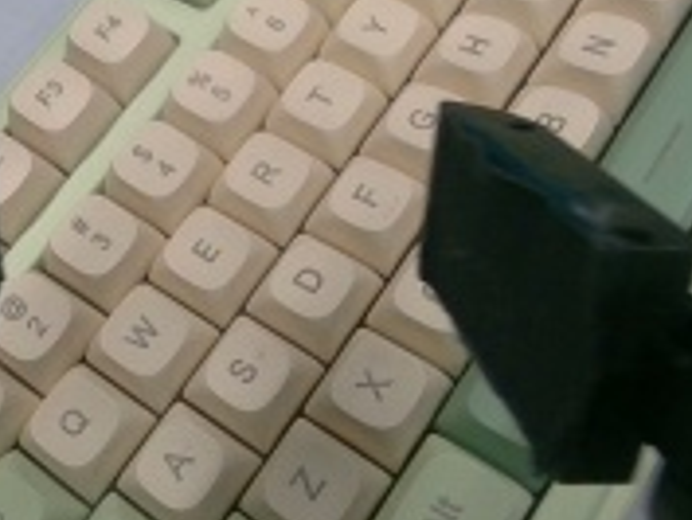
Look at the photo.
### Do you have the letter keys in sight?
yes

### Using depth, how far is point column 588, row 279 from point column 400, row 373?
6.0 cm

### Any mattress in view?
no

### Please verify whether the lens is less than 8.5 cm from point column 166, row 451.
no

